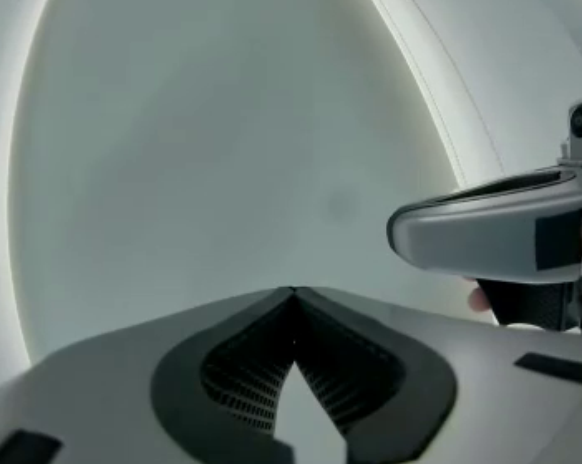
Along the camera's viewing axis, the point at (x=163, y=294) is 13 inches out.
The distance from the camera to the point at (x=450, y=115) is 11 inches.
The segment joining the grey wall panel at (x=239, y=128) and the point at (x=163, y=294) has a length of 10 inches.
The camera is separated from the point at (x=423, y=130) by 12 inches.
